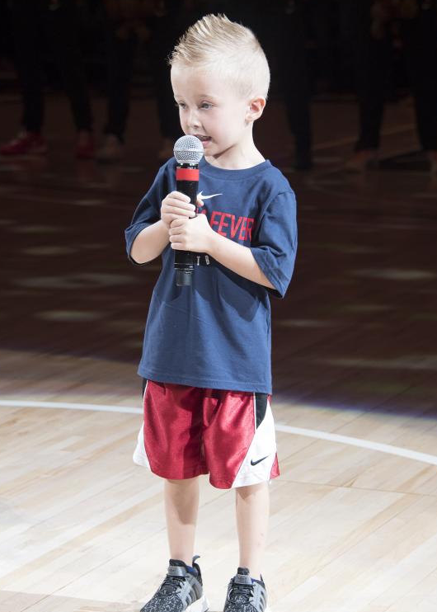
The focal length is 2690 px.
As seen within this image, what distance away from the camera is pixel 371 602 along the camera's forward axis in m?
4.82

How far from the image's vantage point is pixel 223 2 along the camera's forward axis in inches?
932

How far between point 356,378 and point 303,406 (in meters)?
0.55

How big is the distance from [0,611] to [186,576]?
334mm

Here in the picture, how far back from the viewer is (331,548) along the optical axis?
5303 mm

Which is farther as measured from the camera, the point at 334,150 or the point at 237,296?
the point at 334,150

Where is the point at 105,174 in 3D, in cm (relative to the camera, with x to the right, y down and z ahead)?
(-66, -77, 1573)

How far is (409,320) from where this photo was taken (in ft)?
30.1

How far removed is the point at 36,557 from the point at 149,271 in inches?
228

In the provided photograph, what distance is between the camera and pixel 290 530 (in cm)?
548

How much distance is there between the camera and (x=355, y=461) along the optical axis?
20.9 feet

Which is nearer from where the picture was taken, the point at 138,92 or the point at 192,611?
the point at 192,611

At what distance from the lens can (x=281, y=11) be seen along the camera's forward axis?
1497cm

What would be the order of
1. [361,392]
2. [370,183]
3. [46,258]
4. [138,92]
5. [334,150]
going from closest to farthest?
1. [361,392]
2. [46,258]
3. [370,183]
4. [334,150]
5. [138,92]

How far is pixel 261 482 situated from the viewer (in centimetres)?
456

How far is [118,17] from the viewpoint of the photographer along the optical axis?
15.9m

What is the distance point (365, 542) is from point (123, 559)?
1.66ft

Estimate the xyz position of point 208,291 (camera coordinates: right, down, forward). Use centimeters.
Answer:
(-2, -2, 449)

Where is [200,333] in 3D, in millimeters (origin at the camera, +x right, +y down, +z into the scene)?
(-29, 46, 4475)

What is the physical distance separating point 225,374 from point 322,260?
22.0 ft

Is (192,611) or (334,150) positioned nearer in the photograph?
(192,611)

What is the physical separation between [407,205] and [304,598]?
28.5 feet

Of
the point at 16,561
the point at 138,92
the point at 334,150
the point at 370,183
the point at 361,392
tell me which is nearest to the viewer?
the point at 16,561
